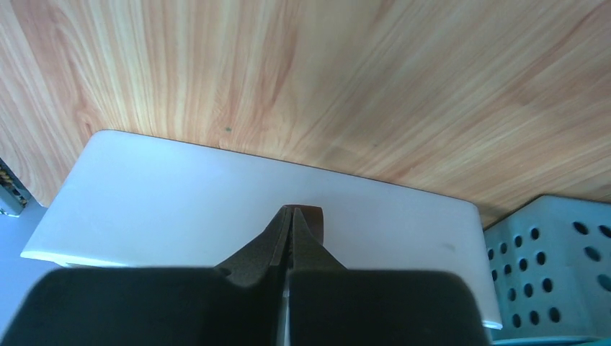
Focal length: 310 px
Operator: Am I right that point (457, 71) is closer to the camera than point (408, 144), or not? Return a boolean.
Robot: True
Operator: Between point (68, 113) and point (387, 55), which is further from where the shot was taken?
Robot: Point (68, 113).
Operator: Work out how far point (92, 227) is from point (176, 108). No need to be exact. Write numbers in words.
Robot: Seven centimetres.
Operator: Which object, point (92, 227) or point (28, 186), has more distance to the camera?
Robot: Point (28, 186).
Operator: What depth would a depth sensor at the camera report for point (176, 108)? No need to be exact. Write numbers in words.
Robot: Sixteen centimetres.
